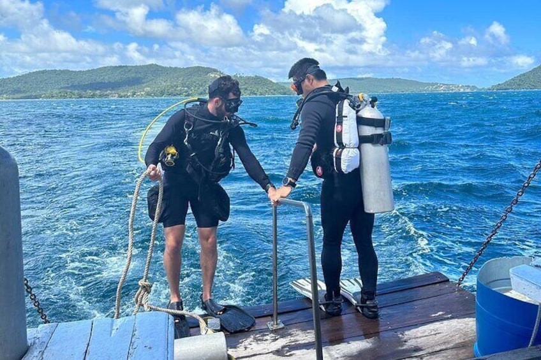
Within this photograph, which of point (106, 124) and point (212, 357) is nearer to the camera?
point (212, 357)

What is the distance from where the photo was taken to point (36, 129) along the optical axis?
1323 inches

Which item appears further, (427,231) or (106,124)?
(106,124)

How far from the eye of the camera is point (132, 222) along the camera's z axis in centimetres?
371

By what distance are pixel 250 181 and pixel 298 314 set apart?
37.3 ft

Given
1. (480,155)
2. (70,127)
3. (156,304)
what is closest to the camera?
(156,304)

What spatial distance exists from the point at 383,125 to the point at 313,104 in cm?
58

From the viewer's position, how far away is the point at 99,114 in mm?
54500

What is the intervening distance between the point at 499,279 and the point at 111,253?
695 cm

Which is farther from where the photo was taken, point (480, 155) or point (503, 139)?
point (503, 139)

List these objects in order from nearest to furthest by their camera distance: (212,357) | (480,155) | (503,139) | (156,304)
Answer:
(212,357) → (156,304) → (480,155) → (503,139)

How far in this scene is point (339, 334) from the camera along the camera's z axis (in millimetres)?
3822

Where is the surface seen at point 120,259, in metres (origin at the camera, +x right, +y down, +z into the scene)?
(-2.59, 1.37, 8.47)

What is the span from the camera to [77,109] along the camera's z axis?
69.2m

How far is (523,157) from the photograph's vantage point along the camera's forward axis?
19766 mm

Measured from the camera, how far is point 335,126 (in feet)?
12.4

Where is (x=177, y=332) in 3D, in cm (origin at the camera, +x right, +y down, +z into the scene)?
(-73, 119, 382)

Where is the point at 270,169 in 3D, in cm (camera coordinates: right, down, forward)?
(-1, -37, 1784)

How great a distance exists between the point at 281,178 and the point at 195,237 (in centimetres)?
722

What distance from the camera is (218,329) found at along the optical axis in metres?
3.94

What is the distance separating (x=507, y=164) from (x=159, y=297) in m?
14.9

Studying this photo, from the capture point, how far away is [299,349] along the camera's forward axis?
362 centimetres

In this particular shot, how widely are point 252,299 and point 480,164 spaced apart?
13.9 meters
